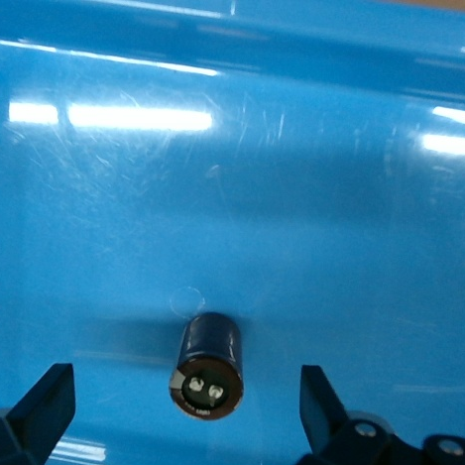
Operator: Estimate the capacitor's real width, not how big it looks in the image. Measure in cm. Return JSON.
Robot: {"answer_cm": 2.6}
Operator: What size is the capacitor along its longest edge in cm? Return JSON.
Robot: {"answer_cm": 4.8}
